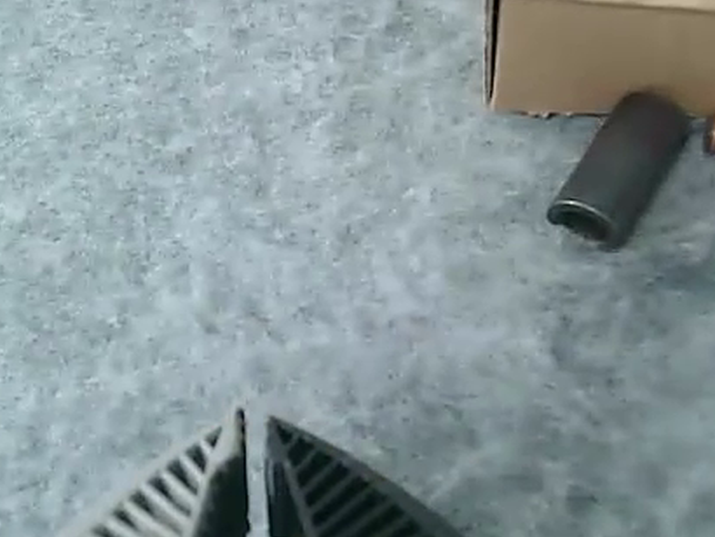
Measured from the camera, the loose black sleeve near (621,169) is 6.8 inches away.
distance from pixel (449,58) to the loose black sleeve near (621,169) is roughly 2.4 inches
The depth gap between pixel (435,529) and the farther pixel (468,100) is 4.2 inches.
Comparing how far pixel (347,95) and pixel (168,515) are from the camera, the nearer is pixel (168,515).
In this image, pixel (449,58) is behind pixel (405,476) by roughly 1.9 inches.
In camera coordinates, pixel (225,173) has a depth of 7.9 inches.
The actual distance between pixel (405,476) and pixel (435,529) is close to 2.6 inches.
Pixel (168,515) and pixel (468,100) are 5.4 inches apart.
